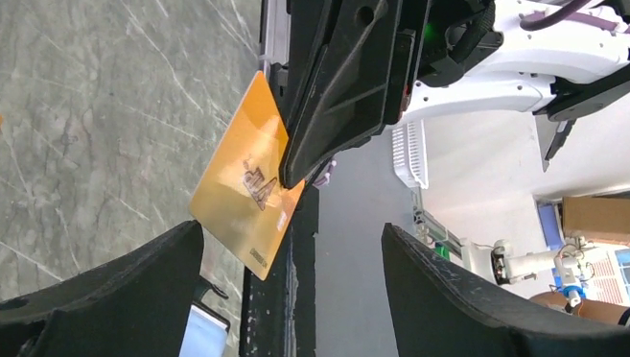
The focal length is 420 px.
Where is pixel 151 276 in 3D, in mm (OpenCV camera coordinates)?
(-40, 24, 101)

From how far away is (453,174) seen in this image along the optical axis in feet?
6.727

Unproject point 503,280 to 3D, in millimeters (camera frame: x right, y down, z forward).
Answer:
(484, 262, 1063)

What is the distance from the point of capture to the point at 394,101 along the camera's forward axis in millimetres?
223

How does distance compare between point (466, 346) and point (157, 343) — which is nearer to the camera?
point (466, 346)

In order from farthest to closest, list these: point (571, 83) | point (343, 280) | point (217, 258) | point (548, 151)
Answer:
point (548, 151) → point (343, 280) → point (571, 83) → point (217, 258)

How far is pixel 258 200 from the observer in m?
0.165

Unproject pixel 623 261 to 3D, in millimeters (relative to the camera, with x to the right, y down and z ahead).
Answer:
(1776, 478, 2383)

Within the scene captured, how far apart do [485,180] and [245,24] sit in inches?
73.02

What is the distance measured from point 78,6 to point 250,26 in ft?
0.816

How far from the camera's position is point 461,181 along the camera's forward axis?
2.138 meters

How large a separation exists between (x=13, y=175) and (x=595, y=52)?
0.488 meters

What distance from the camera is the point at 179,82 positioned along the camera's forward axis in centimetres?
41.9

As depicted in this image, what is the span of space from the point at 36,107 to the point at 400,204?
0.688 metres

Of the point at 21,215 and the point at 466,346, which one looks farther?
the point at 21,215

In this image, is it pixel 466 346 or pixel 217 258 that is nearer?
pixel 466 346

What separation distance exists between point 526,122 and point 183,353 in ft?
5.102

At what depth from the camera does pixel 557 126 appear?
662mm

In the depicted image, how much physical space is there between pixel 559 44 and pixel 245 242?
0.352 meters

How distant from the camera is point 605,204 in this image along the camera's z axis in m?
2.219

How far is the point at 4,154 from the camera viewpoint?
26.9 cm

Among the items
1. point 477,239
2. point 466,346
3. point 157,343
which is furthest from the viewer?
point 477,239

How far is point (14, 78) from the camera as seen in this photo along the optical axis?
0.286 metres
